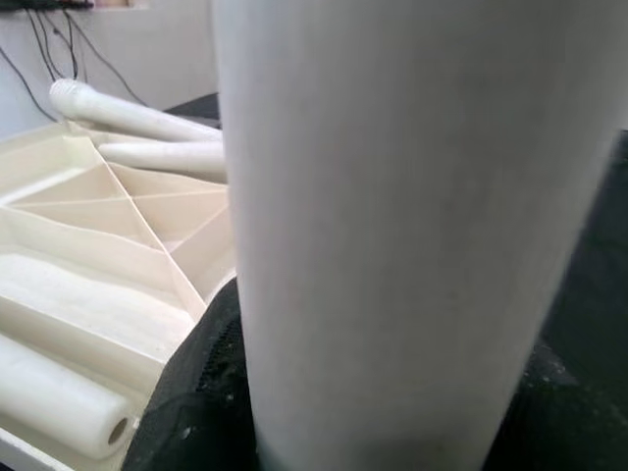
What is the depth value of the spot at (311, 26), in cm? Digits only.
4.0

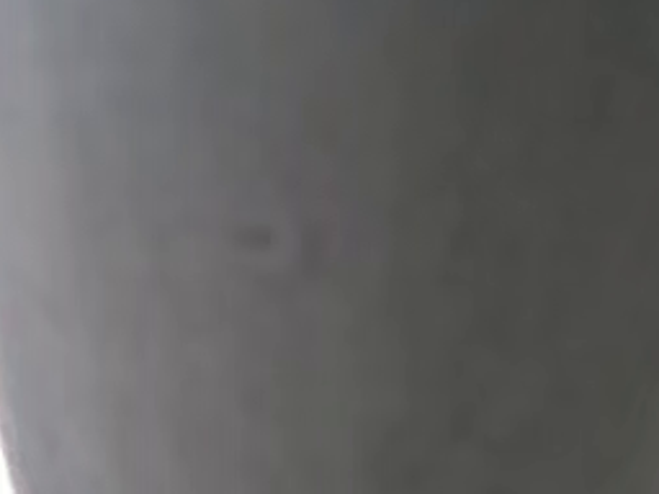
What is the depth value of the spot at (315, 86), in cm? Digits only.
4.3

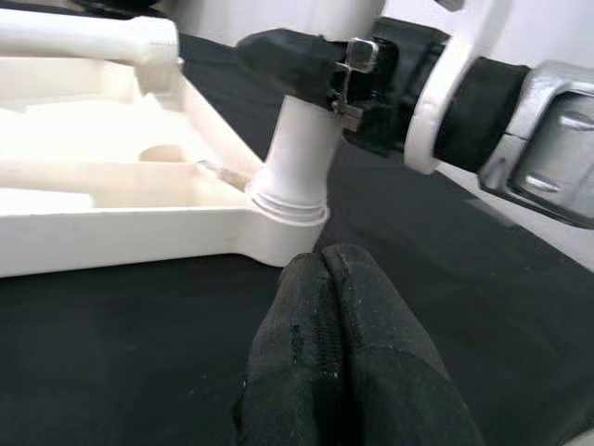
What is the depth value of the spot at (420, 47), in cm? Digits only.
14.3

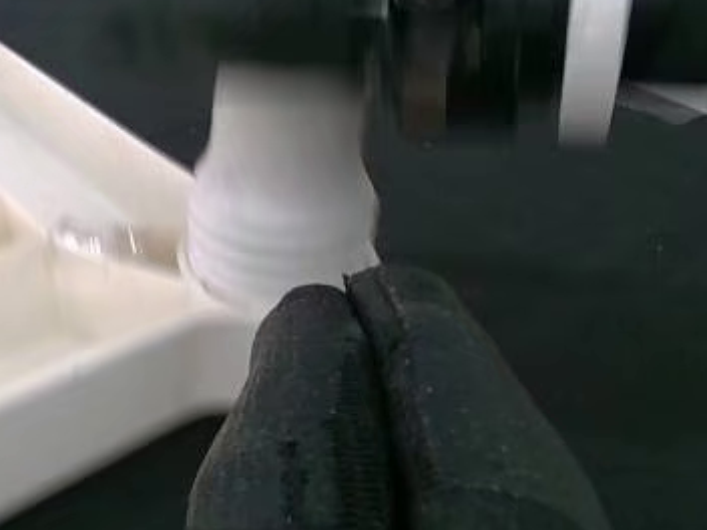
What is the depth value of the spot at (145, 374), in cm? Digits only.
17.6

